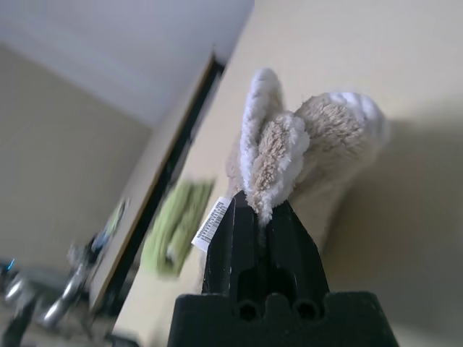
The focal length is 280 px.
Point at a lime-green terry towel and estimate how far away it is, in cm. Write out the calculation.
Pixel: (168, 243)
Opposite edges: (157, 272), (192, 181)
Span in the image = sqrt((192 - 157)^2 + (272 - 181)^2) = 97 px
Physical span ≈ 16.4 cm
Depth = focal length * physical span / span in the image = 280 * 16.4 / 97 = 47.3 cm
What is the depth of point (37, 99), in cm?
188.6
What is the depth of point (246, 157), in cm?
11.9
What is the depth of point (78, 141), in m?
1.982
